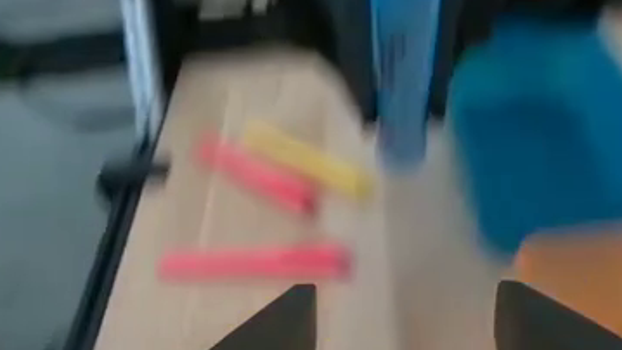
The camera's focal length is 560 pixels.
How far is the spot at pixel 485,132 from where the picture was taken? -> approx. 44.7 centimetres
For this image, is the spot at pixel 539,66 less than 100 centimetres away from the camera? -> yep
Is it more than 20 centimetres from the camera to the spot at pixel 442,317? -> yep
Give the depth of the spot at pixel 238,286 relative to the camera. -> approx. 38.3 centimetres
